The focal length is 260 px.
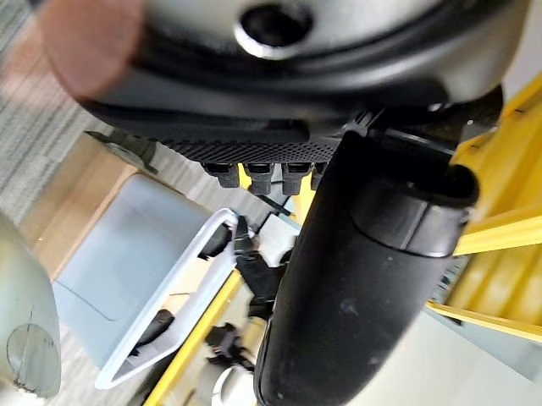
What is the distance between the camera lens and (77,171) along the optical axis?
72.6 centimetres

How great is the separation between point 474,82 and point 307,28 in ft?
0.10

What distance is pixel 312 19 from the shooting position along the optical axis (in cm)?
3.8

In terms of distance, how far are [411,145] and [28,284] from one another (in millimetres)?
278

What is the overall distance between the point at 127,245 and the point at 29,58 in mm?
468

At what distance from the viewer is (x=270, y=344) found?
9.3cm

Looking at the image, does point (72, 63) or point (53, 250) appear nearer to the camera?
point (72, 63)

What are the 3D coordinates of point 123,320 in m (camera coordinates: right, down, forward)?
(-0.386, 0.257, 0.621)

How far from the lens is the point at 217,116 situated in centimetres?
5.6

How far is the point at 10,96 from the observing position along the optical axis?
55.9 centimetres

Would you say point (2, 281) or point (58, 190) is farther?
point (58, 190)

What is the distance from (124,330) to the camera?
2.016 ft

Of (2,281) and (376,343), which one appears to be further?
(2,281)

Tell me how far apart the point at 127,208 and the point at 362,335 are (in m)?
0.77

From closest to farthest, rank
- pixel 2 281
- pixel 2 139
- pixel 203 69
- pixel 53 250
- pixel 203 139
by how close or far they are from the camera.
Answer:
pixel 203 69
pixel 203 139
pixel 2 281
pixel 2 139
pixel 53 250

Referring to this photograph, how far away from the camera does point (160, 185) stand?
70.7 centimetres

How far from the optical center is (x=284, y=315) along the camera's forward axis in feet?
0.28

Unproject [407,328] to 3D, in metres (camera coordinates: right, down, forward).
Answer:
(0.033, 0.031, 0.069)

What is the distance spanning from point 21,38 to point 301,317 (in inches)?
32.10

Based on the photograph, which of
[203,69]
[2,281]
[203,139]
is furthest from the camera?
[2,281]

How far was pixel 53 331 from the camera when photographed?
0.21 meters

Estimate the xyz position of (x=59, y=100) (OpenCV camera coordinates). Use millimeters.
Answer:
(-568, -290, 649)

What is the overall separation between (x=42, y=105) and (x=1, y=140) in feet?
0.40
